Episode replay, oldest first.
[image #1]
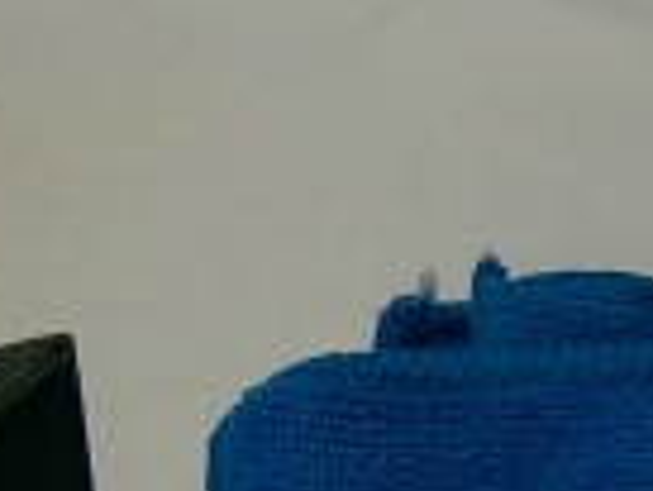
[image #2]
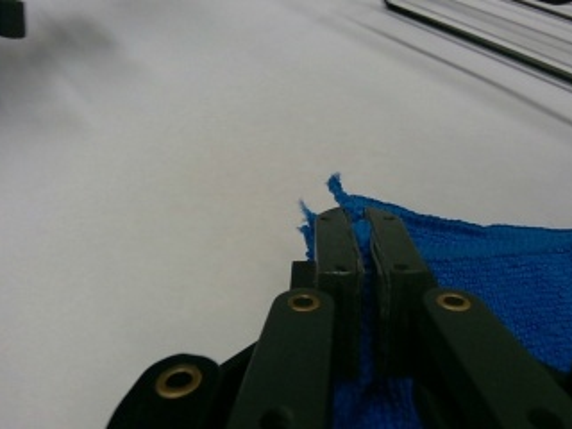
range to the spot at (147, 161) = 230 millimetres
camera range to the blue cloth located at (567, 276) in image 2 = 125 millimetres
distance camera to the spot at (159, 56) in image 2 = 293 millimetres
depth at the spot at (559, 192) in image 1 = 198 millimetres
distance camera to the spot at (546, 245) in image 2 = 139 millimetres
